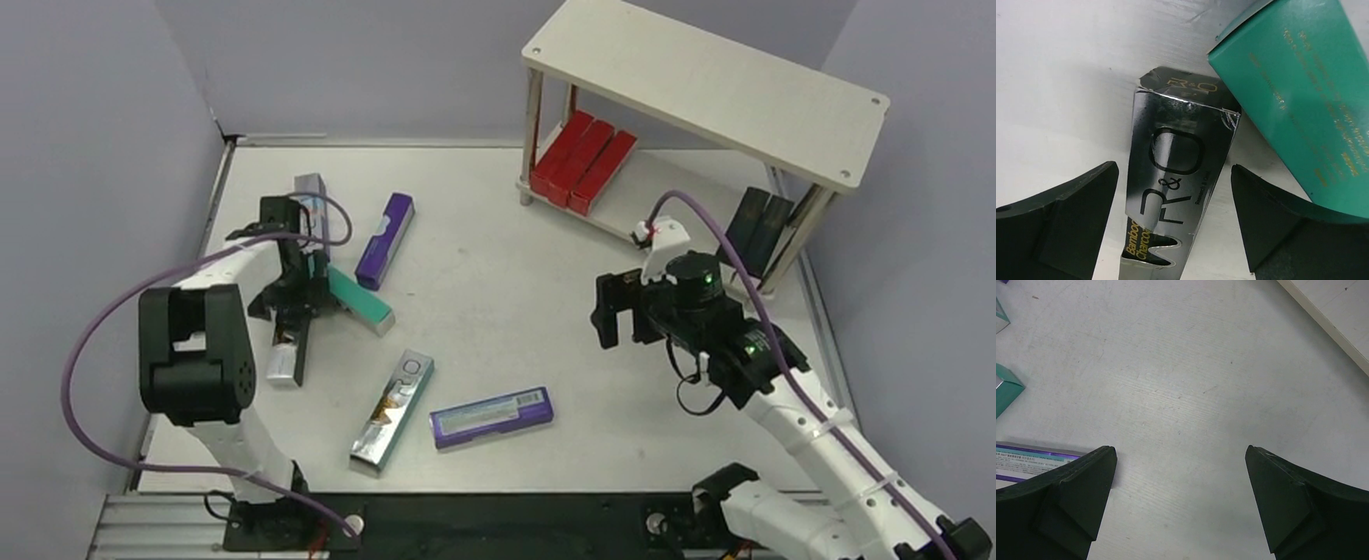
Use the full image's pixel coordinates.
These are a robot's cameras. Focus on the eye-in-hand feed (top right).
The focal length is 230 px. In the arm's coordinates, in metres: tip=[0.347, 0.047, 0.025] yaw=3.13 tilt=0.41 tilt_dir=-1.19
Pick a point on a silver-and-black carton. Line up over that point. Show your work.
Silver-and-black carton: at (1171, 198)
Going straight down, the gripper lands at: (1173, 169)
Offset right in the image ≈ 0.006 m
Offset up in the image ≈ 0.004 m
Image right, in the arm's axes = (cos(yaw), sin(yaw)) = (cos(3.13), sin(3.13)) = (-1.000, 0.012)
Image up, in the arm's axes = (-sin(yaw), cos(yaw)) = (-0.012, -1.000)
Move = offset right × image right + offset up × image up = 0.006 × (-1.000, 0.012) + 0.004 × (-0.012, -1.000) = (-0.006, -0.004) m
New position = tip + move = (0.347, 0.047) + (-0.006, -0.004) = (0.341, 0.043) m
Distance to move = √((-0.006)² + (-0.004)²) = 0.007 m
Lined up before the move (within 0.02 m)? 0.007 < 0.02, so yes
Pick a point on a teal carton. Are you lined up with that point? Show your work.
Teal carton: at (1298, 99)
Going straight down, the gripper lands at: (1173, 169)
Offset right in the image ≈ 0.053 m
Offset up in the image ≈ 0.063 m
Image right, in the arm's axes = (cos(yaw), sin(yaw)) = (cos(3.13), sin(3.13)) = (-1.000, 0.012)
Image up, in the arm's axes = (-sin(yaw), cos(yaw)) = (-0.012, -1.000)
Move = offset right × image right + offset up × image up = 0.053 × (-1.000, 0.012) + 0.063 × (-0.012, -1.000) = (-0.054, -0.062) m
New position = tip + move = (0.347, 0.047) + (-0.054, -0.062) = (0.293, -0.015) m
Distance to move = √((-0.054)² + (-0.062)²) = 0.082 m
Lined up (within 0.02 m)? 0.082 ≥ 0.02, so no
